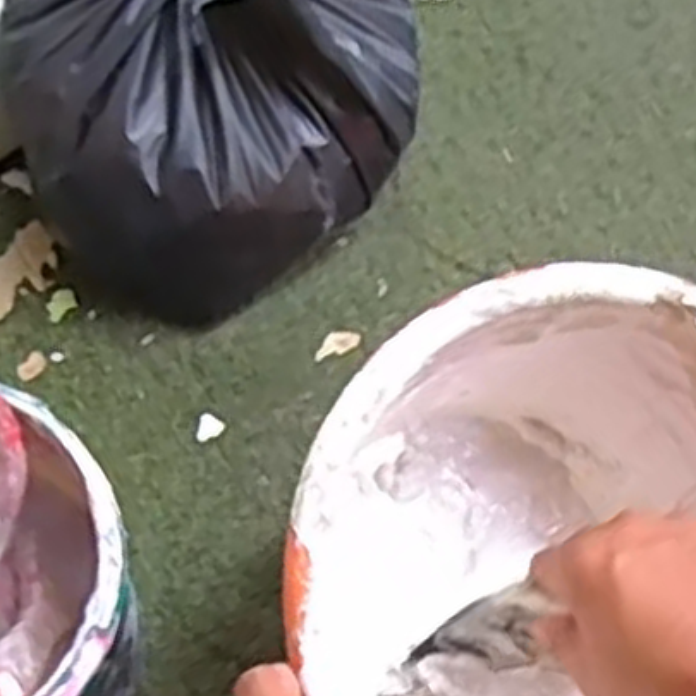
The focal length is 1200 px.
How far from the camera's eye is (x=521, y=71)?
77.4 centimetres

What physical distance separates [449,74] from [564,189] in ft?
0.35

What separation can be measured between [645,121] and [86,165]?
0.35 m

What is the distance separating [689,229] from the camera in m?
0.73

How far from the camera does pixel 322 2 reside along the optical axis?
0.66m

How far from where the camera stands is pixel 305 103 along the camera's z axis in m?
0.64

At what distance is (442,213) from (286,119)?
5.26 inches

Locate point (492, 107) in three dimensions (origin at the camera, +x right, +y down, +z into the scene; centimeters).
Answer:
(8.9, -14.6, 76.4)

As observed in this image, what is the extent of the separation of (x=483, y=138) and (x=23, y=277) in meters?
0.29

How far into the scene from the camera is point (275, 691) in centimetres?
40.2

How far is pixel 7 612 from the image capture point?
537 mm

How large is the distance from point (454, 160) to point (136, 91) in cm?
21.4

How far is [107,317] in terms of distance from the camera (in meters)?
0.70

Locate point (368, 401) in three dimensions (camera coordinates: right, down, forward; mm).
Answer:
(8, 20, 441)

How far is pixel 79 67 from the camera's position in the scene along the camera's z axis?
24.10 inches

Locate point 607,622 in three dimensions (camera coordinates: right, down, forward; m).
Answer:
(0.098, 0.104, 0.442)

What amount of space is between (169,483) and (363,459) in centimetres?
12.2

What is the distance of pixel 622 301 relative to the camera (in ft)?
1.58
